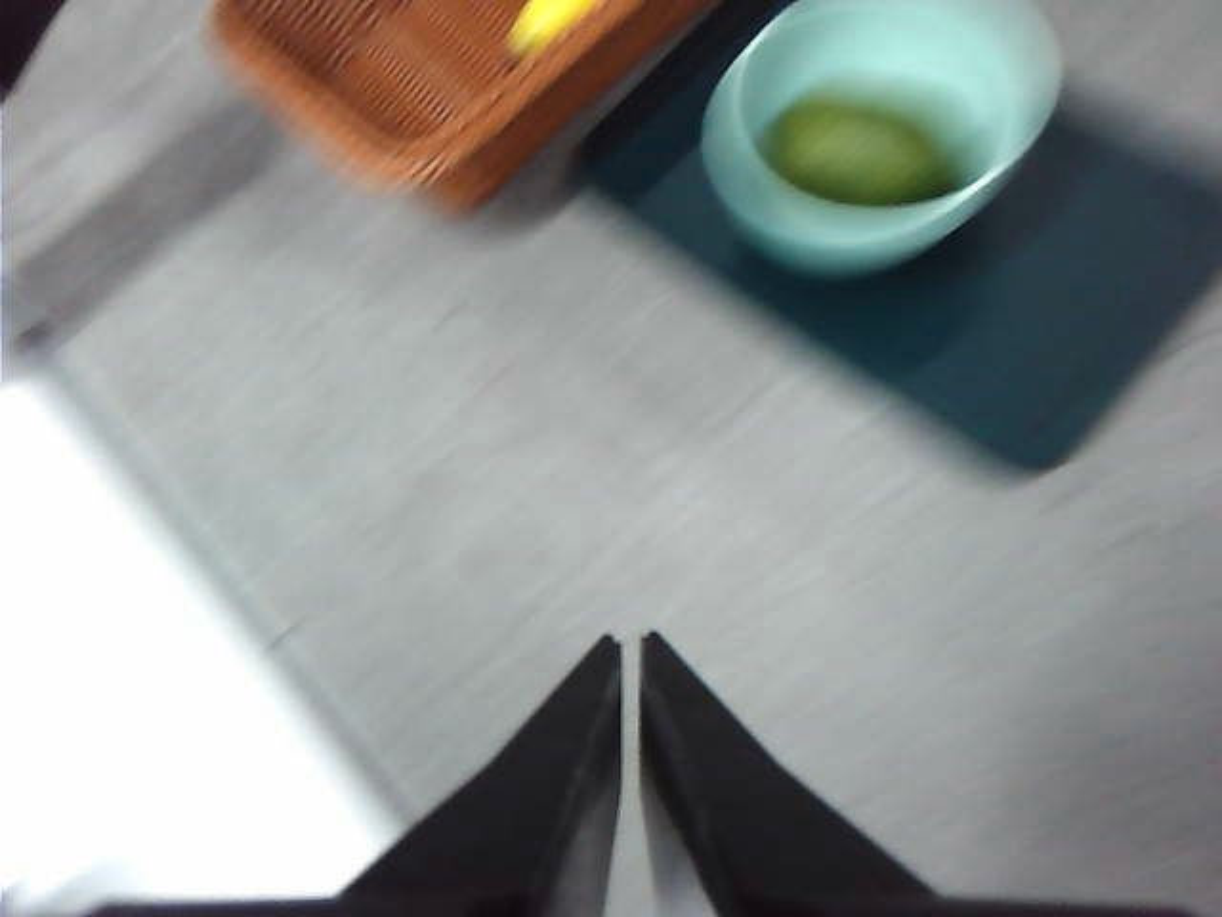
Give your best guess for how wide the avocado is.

4.0 centimetres

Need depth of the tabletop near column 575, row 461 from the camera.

36.8 centimetres

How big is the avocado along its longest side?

8.1 centimetres

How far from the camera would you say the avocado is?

33.9 centimetres

